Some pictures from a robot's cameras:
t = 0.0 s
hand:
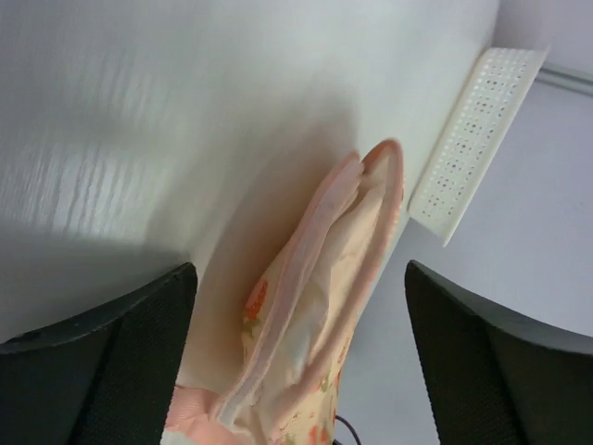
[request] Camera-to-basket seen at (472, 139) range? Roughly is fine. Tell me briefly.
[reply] Roughly 22 in from the viewpoint.
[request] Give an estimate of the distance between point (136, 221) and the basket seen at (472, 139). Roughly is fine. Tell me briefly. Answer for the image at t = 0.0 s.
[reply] Around 22 in.
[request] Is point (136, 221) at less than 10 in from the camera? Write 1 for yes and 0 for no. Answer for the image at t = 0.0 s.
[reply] 1
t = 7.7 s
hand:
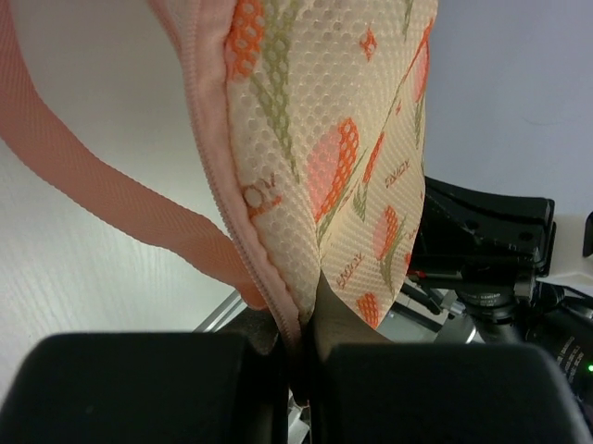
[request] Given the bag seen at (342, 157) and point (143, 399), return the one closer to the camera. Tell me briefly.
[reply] Point (143, 399) sits closer.
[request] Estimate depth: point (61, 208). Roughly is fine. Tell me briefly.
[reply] Close to 6 in.
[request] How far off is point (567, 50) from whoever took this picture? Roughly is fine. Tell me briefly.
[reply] 23 in.
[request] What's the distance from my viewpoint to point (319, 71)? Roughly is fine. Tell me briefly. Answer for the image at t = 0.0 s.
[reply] The camera is 7 in from point (319, 71).
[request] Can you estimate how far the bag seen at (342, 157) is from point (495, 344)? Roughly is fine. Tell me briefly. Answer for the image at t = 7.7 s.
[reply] approx 4 in
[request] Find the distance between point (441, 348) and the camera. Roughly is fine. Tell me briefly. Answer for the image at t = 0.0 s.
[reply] It's about 4 in away.
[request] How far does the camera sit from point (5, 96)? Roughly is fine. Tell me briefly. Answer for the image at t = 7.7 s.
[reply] Point (5, 96) sits about 5 in away.
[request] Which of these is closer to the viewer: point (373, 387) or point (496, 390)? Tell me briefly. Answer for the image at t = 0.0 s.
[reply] Point (496, 390) is nearer.
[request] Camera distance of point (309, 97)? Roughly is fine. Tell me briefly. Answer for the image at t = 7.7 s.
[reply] 4 in, roughly.
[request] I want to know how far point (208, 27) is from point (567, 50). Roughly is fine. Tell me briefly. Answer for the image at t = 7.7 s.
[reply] About 29 in.
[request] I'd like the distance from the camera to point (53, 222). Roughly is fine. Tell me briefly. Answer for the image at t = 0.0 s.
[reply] Estimated at 4 in.
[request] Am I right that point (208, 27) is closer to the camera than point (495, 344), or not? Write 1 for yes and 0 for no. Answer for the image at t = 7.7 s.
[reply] 0
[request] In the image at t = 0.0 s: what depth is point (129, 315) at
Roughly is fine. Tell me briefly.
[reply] Around 4 in.
